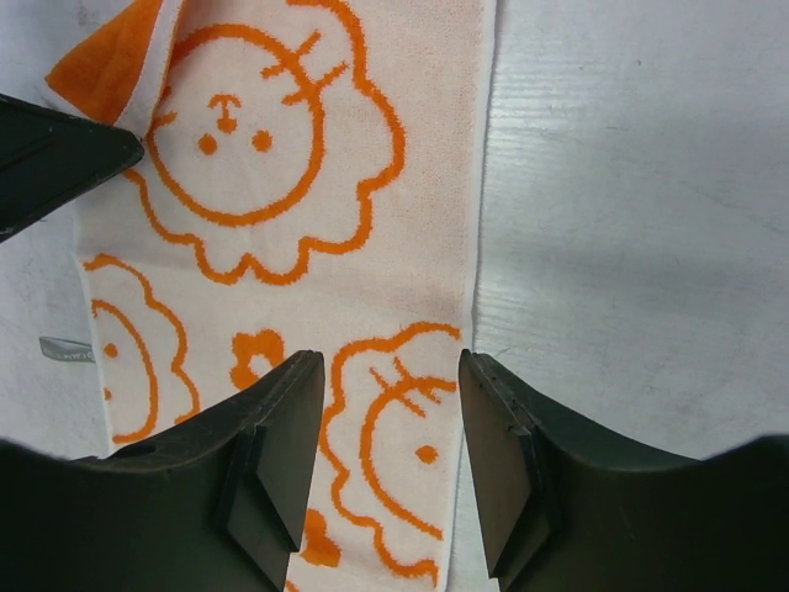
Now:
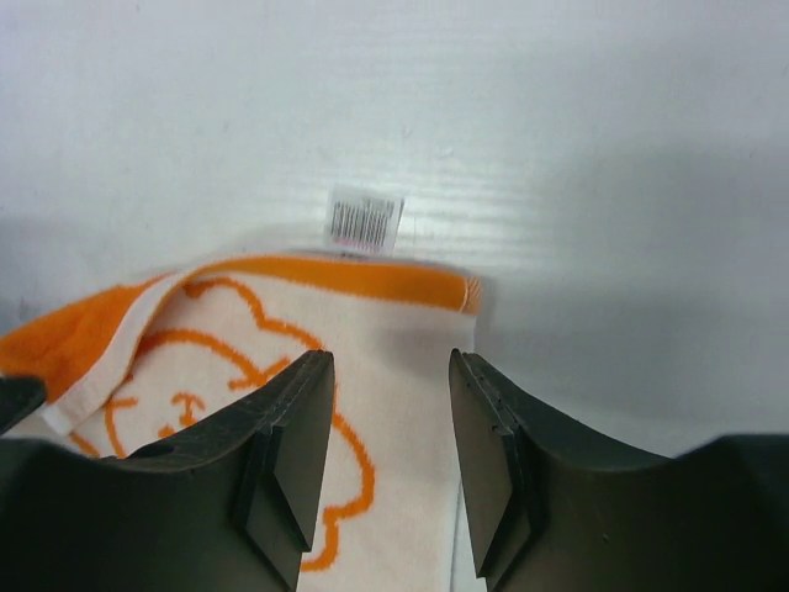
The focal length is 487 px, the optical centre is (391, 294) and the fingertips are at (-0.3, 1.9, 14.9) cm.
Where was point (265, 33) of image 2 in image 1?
out of view
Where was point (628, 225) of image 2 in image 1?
out of view
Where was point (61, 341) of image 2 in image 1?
[106, 64]
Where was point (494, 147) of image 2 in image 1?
out of view
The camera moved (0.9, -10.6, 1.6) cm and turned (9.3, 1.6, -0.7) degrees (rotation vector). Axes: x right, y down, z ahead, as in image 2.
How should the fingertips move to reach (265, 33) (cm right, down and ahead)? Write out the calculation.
Match in image 1: out of view, so can't triangulate
Depth by eye ~ 19.1 cm
Right of the camera = (x - centre x) * depth / focal length = (265 - 391) * 19.1 / 487 = -4.9 cm
Down from the camera = (y - centre y) * depth / focal length = (33 - 294) * 19.1 / 487 = -10.2 cm
Offset = (right, down, depth) - fingertips = (-4.9, -10.2, 19.1) - (-0.3, 1.9, 14.9) = (-4.6, -12.1, 4.2) cm
If I closed now, would that point be between the fingertips? no
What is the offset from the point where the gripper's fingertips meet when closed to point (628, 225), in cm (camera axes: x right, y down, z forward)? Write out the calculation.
Match in image 1: out of view, so can't triangulate
Depth by eye ~ 16.0 cm
Right of the camera = (x - centre x) * depth / focal length = (628 - 391) * 16.0 / 487 = 7.8 cm
Down from the camera = (y - centre y) * depth / focal length = (225 - 294) * 16.0 / 487 = -2.3 cm
Offset = (right, down, depth) - fingertips = (7.8, -2.3, 16.0) - (-0.3, 1.9, 14.9) = (8.1, -4.2, 1.1) cm
If I closed now, would that point be between the fingertips? no
